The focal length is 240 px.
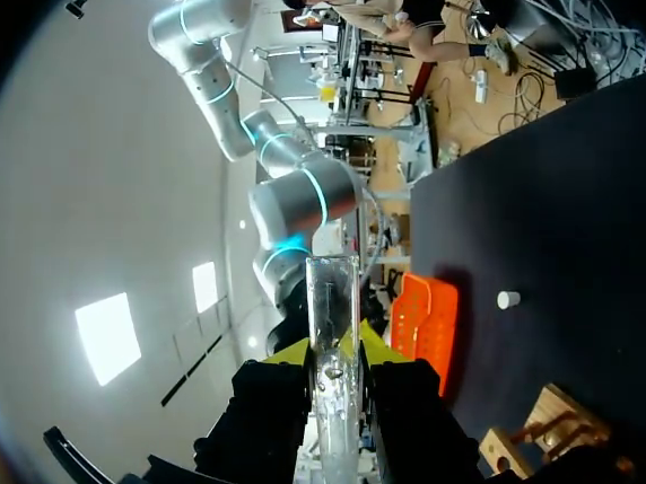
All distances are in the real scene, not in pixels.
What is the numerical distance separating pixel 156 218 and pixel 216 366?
2.271 metres

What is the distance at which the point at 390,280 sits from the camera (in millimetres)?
3167

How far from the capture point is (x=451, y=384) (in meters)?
0.362

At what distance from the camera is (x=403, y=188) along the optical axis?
283.1cm

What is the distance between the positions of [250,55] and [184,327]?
534.5cm

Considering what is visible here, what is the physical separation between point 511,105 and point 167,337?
3335 millimetres

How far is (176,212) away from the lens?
234.9 centimetres

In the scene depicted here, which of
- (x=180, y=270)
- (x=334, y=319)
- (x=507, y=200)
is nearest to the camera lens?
(x=334, y=319)

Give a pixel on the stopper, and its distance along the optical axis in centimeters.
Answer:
[506, 300], 22.3 centimeters

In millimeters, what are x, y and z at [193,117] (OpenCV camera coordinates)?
(-1685, -1617, 2479)

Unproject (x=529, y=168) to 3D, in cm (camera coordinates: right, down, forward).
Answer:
(24.5, -9.2, 19.9)

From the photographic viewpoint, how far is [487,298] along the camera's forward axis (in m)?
0.295

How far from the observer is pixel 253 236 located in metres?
5.099

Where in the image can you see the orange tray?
(424,319)

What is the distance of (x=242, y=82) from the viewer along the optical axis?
3802 mm

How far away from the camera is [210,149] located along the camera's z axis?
10.144 ft

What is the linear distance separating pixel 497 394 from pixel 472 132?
5.272 ft

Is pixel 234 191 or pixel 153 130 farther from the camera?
pixel 234 191

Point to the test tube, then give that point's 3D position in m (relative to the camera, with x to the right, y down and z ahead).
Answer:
[331, 296], at (0.004, 0.025, 0.110)

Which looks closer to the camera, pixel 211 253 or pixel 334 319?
pixel 334 319
